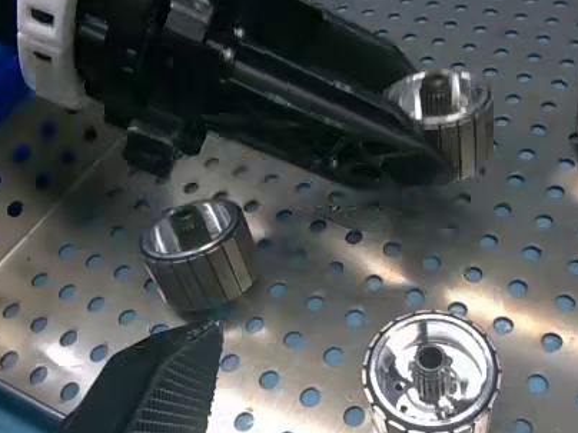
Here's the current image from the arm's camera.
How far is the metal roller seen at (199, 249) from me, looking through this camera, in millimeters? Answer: about 181mm
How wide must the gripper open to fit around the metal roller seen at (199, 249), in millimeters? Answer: about 35mm
